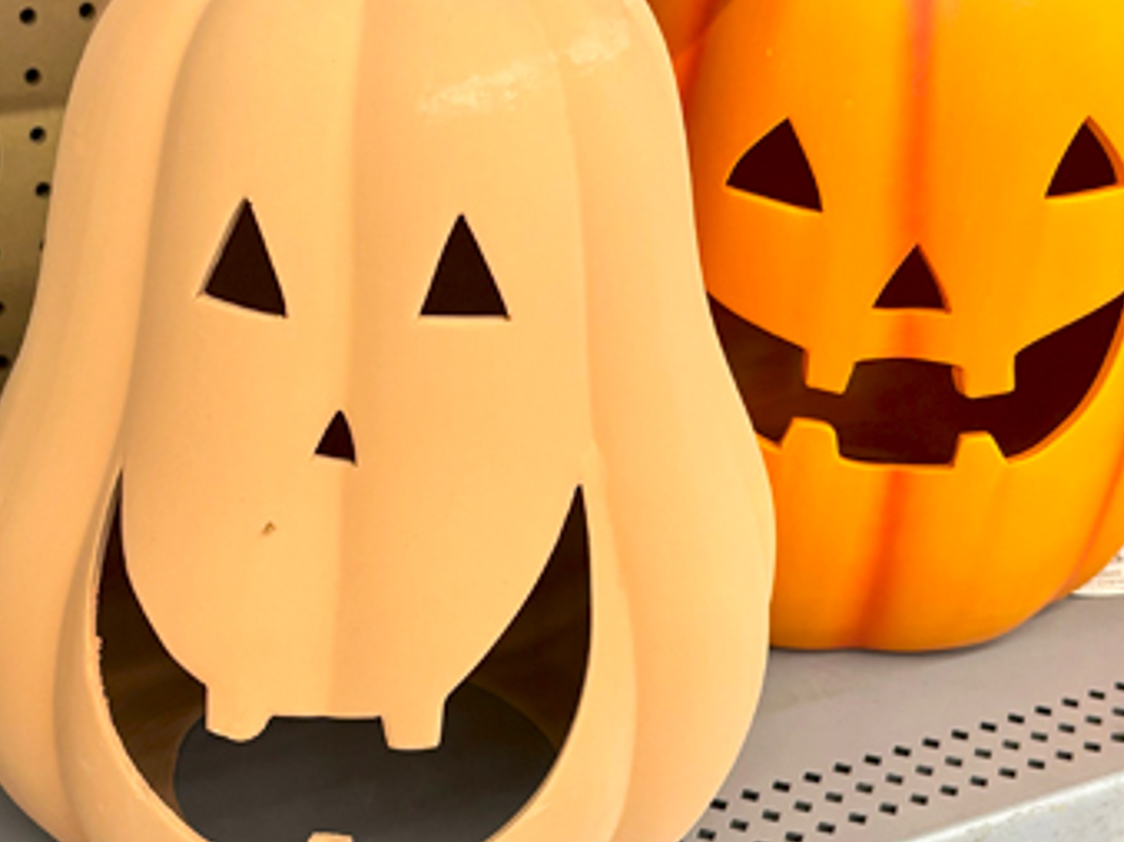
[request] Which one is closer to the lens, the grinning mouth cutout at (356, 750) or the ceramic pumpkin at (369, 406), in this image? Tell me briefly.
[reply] The ceramic pumpkin, it seems.
